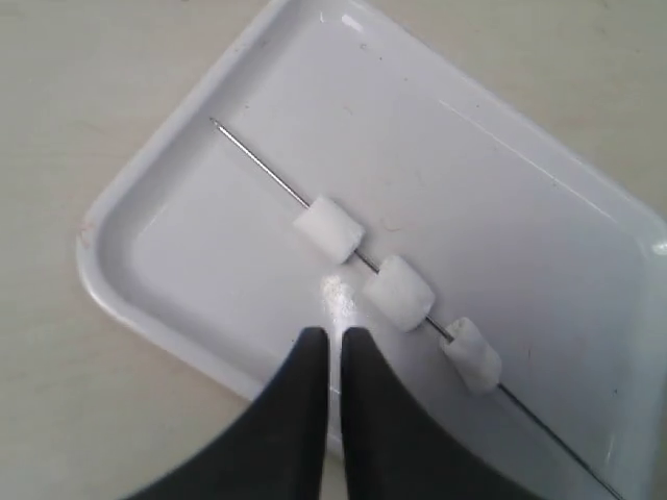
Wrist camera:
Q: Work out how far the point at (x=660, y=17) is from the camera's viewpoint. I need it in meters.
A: about 0.374 meters
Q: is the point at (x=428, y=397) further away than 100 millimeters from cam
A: yes
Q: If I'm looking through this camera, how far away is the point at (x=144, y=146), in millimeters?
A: about 199 millimeters
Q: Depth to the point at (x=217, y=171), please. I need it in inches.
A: about 8.4 inches
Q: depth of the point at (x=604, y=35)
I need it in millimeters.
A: about 343 millimeters
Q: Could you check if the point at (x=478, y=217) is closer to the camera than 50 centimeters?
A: yes
